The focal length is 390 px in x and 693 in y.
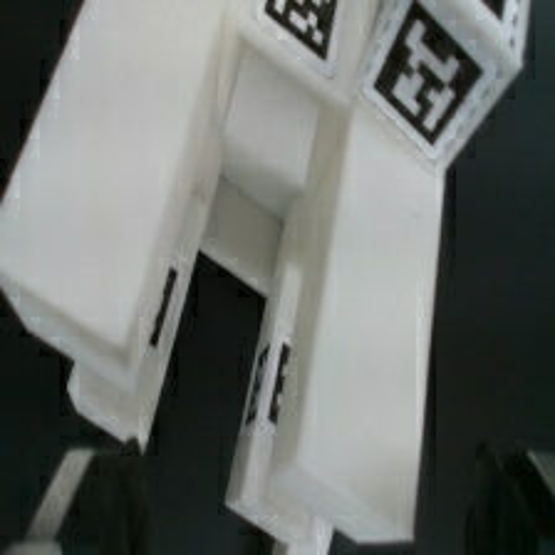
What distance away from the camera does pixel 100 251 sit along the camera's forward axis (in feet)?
0.316

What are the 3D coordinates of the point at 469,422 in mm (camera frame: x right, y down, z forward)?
(113, 51, 236)

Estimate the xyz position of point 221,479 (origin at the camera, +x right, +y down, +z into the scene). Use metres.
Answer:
(-0.035, 0.068, 0.228)

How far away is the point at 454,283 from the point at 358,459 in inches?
6.04

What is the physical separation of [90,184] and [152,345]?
0.081m

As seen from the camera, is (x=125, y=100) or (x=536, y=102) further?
(x=536, y=102)

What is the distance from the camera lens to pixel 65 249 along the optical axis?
0.095m

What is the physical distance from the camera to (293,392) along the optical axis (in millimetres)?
115

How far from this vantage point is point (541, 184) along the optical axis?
234mm

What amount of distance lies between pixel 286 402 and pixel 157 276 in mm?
45

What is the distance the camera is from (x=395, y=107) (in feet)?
0.397

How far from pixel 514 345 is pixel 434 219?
14.9 centimetres

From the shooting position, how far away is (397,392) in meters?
0.108

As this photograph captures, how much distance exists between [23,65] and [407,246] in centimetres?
19.7

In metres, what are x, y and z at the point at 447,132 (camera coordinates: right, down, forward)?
(0.050, -0.024, 0.118)

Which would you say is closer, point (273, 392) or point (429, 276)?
point (429, 276)

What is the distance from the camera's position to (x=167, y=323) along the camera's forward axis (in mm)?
177

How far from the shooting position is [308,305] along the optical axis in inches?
4.77

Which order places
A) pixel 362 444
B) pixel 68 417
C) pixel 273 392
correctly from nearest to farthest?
pixel 362 444 → pixel 273 392 → pixel 68 417

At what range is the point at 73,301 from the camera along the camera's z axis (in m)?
0.093

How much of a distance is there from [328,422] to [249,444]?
9.2cm

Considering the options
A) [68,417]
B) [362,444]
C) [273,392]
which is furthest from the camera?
[68,417]

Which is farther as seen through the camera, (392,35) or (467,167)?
(467,167)
